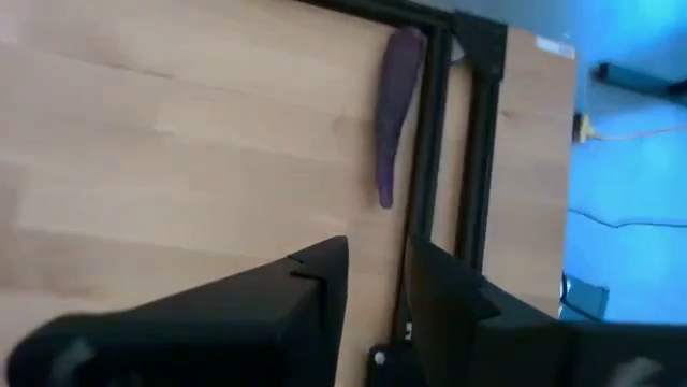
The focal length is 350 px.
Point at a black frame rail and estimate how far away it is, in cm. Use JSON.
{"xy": [436, 140], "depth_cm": 32.6}
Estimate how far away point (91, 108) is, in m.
0.281
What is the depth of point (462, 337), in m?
0.066
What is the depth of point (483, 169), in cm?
33.6
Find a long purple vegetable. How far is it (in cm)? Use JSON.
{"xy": [396, 108], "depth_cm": 31.0}
